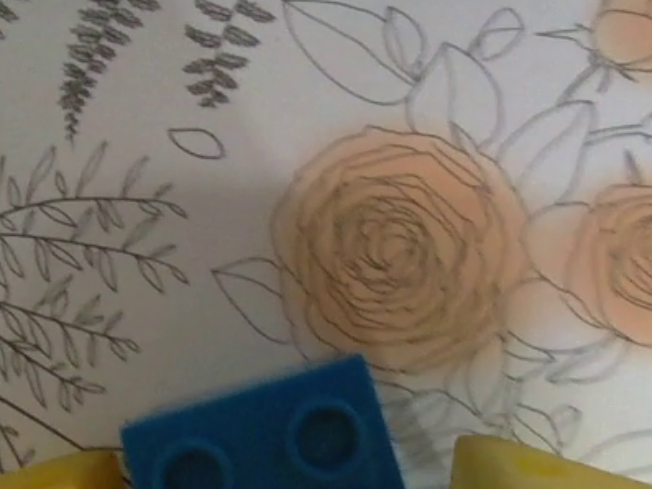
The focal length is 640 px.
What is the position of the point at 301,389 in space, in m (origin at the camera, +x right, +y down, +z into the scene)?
(-0.003, 0.018, 0.080)

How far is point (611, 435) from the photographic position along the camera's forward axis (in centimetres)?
10.1

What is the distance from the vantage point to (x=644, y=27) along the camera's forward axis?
0.111 meters

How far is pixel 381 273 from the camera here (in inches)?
3.98

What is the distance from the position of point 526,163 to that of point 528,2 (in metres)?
0.028

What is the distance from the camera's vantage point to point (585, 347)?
0.103 m

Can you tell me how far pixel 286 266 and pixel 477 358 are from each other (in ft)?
0.107

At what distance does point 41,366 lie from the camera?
94 mm

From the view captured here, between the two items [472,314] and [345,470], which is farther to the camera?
[472,314]

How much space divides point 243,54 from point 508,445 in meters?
0.071

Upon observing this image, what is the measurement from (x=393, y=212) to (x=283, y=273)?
0.020 m

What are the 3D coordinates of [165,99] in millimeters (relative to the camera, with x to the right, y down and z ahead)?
(-26, -23, 101)

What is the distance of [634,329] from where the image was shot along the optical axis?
104 millimetres

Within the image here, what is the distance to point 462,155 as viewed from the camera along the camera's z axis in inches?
4.13

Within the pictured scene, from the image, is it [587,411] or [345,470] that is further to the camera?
[587,411]

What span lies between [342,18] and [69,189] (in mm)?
52

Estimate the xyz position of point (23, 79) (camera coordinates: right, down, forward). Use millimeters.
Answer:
(-49, -27, 99)

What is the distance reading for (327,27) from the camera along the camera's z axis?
106mm

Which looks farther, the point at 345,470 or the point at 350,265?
the point at 350,265

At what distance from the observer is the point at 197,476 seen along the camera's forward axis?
0.079 metres
